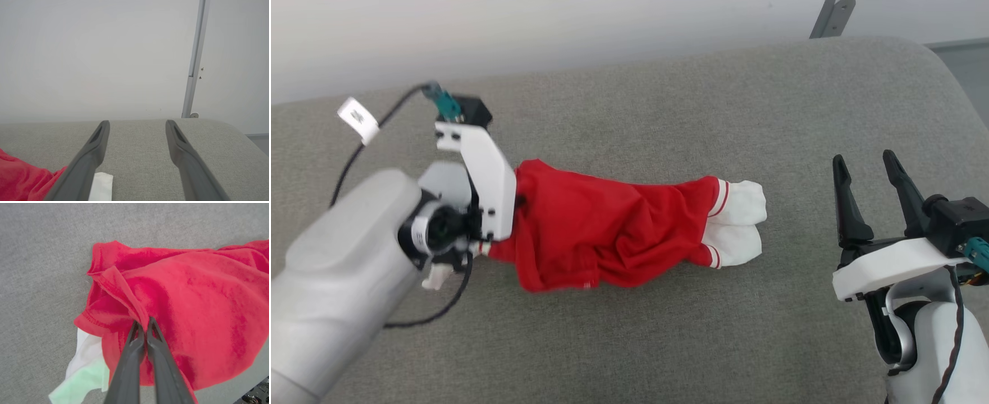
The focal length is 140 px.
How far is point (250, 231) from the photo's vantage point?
21.4cm

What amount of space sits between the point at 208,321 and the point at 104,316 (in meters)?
0.108

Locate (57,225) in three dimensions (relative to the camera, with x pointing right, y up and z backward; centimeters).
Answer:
(-9.8, 9.9, -18.2)

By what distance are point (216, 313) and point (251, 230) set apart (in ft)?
0.610

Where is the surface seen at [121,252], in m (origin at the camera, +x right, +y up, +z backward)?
(-0.016, 0.063, -0.176)

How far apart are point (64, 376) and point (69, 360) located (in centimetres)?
2.0

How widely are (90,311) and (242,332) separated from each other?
167mm

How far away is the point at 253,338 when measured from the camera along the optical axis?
143 mm

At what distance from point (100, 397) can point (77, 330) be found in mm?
91

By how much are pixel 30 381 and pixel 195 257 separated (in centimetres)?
24.4

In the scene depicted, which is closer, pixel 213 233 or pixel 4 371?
pixel 4 371

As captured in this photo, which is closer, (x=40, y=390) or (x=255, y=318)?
(x=255, y=318)

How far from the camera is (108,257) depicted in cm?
17.7

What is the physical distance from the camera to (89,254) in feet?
0.601

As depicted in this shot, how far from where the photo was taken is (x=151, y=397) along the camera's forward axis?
0.201 metres

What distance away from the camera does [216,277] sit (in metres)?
0.146

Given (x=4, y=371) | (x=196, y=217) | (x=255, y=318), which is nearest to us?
(x=255, y=318)

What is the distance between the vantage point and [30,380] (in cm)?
17.5

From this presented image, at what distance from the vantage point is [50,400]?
7.04 inches

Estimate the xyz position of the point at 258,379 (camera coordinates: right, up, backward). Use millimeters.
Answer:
(229, -143, -242)

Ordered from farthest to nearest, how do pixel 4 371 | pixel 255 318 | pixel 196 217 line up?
pixel 196 217, pixel 4 371, pixel 255 318

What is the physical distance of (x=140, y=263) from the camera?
0.182 m

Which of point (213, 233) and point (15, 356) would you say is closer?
point (15, 356)
